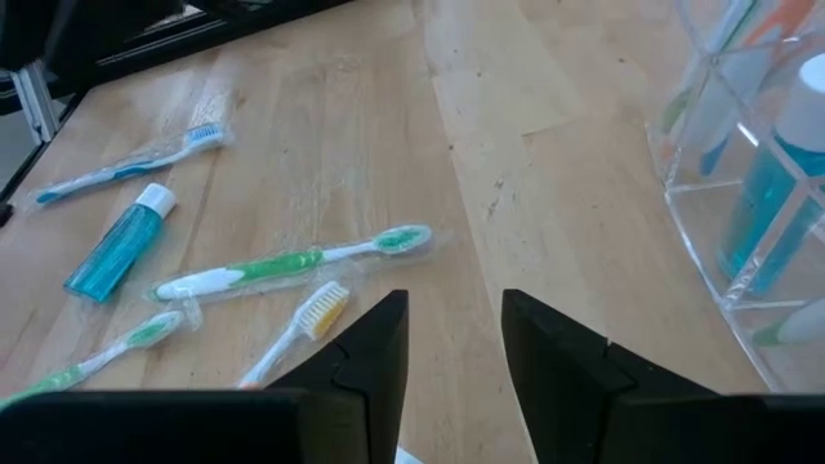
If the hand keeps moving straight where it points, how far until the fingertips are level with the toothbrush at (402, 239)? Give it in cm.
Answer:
11.7
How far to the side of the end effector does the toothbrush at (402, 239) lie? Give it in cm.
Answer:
1.7 to the left
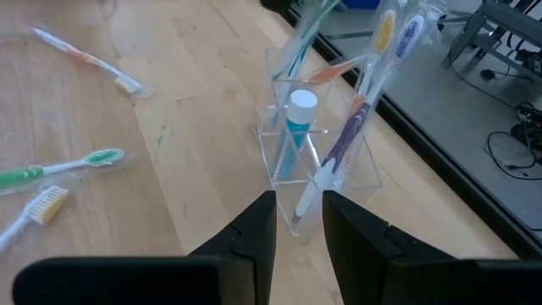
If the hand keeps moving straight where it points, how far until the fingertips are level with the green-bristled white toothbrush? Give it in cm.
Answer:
13.7
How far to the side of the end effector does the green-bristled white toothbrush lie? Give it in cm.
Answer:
17.0 to the left
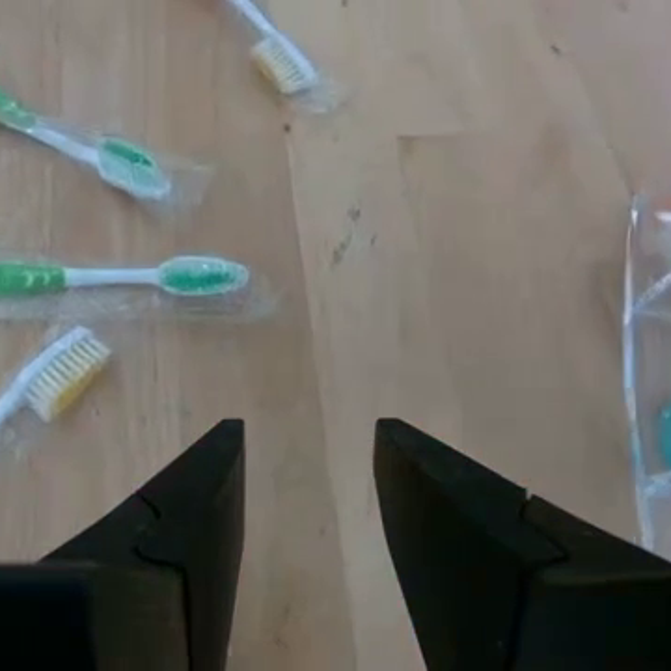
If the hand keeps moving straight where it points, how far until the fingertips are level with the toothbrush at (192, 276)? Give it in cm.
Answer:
10.8
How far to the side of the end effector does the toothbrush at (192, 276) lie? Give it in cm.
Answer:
3.1 to the left
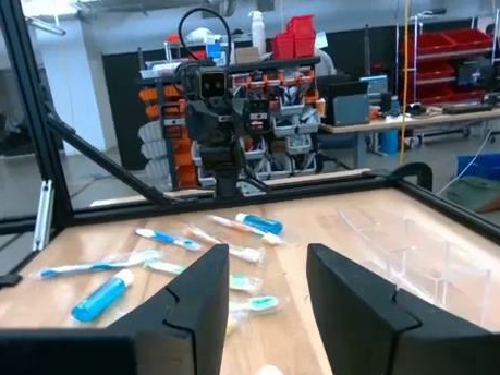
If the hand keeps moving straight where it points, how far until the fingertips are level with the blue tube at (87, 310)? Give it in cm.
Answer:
24.9
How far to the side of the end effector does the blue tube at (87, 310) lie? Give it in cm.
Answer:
18.7 to the left
